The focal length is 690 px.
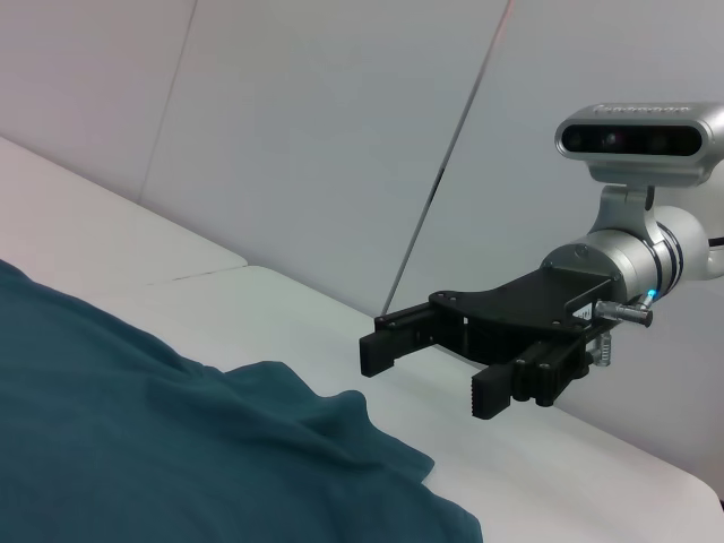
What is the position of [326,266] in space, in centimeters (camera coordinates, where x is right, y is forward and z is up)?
(-3.6, 88.9, 1.3)

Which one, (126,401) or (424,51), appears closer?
(126,401)

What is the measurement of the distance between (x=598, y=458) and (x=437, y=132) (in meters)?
0.401

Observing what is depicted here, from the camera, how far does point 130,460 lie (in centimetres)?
40.3

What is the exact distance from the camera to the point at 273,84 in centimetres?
87.6

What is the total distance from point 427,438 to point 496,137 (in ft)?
1.230

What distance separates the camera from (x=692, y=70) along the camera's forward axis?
71.8 cm

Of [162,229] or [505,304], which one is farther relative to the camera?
[162,229]

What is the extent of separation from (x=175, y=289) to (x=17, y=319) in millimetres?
207

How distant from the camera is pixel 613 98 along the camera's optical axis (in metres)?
0.748

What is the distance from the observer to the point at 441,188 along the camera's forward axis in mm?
825

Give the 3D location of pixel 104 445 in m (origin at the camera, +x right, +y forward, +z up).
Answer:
(-0.147, 0.409, -0.100)

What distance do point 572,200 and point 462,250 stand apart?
0.451ft

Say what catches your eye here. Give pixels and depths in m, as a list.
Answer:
- shirt (170,453): 0.417 m

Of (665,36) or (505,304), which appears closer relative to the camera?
(505,304)

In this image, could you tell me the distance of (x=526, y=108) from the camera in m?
0.778

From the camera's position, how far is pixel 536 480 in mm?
594

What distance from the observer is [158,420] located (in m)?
0.438
